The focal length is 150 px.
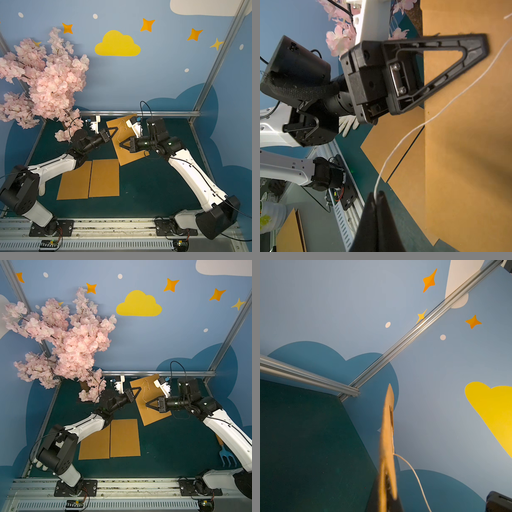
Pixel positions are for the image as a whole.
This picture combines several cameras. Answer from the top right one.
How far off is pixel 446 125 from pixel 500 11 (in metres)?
0.081

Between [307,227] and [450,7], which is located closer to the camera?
[450,7]

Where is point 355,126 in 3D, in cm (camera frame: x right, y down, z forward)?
(-13.2, -0.2, 64.1)

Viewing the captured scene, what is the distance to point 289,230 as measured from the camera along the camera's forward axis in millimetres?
665

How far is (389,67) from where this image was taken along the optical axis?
13.5 cm

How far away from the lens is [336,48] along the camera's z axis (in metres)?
0.265

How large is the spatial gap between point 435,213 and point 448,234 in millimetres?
20

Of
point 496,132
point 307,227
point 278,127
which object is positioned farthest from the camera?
point 307,227

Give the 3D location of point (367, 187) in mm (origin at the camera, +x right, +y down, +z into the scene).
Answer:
(-64, 187, 508)

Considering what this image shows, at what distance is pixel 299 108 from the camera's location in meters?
0.198

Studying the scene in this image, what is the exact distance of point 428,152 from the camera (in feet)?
0.527

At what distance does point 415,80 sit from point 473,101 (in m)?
0.050

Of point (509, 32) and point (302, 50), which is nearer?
point (509, 32)

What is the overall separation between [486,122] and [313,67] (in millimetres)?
179

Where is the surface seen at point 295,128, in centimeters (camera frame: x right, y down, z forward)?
(-14.0, 0.4, 22.2)

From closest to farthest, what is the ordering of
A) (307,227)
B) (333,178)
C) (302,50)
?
(302,50), (333,178), (307,227)

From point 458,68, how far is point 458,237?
152 mm

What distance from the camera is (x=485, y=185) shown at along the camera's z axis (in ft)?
0.442

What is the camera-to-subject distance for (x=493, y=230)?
0.141m

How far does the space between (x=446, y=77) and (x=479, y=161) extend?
69 millimetres

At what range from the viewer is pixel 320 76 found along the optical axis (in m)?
0.177

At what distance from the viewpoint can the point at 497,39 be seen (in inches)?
4.08
